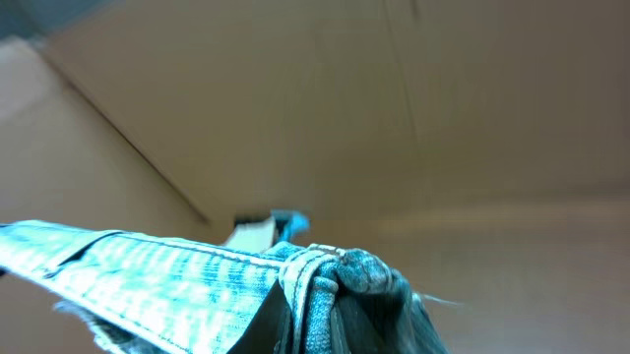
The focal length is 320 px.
**Question:** So how far away from us is point x=204, y=103 in this picture, in millimeters? Digits only.
**Answer:** 821

**Question:** Depth estimate for point x=154, y=203, please. Give it in millimeters. Digits only.
**Answer:** 1138

**Question:** depth of point x=84, y=73
Give it in millimeters. Digits only.
**Answer:** 846

